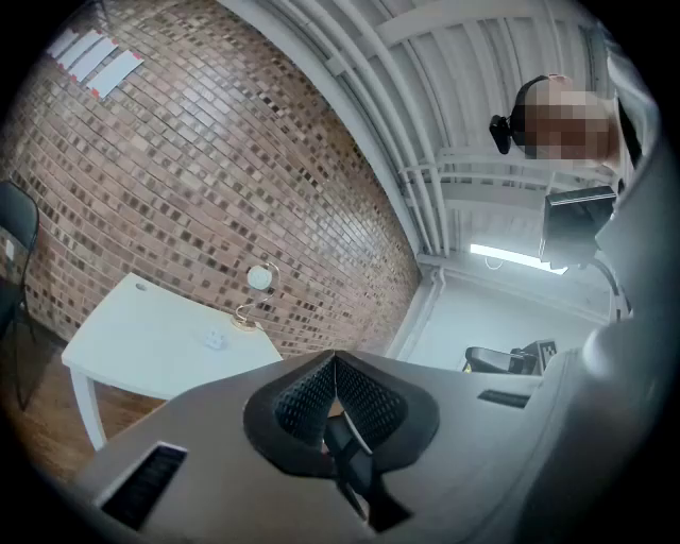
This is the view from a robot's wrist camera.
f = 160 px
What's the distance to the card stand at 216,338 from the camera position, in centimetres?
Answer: Its depth is about 56.7 cm.
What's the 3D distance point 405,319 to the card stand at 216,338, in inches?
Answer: Looks like 132.6 in.
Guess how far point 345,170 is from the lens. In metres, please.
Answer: That's 1.208 m.
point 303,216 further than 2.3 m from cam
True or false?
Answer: false
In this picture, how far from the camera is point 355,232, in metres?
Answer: Somewhere near 1.469 m.
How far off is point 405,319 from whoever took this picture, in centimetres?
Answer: Estimated at 316.9 cm.
